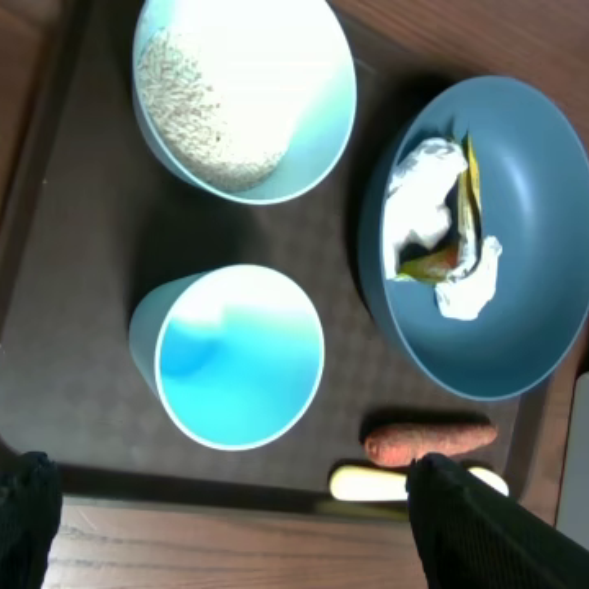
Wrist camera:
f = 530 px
Operator: Should the jaws be shifted right to match up with the brown tray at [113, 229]?
Robot: No
Operator: Work out how far the gripper fingertips are from the blue cup at [224, 328]. Reply in plain English.
Robot: The blue cup at [224, 328] sits 20.0 cm from the gripper's fingertips.
Operator: Tell me whether the jaws would still fall short of the brown tray once pushed 41 cm along their axis.
Robot: No
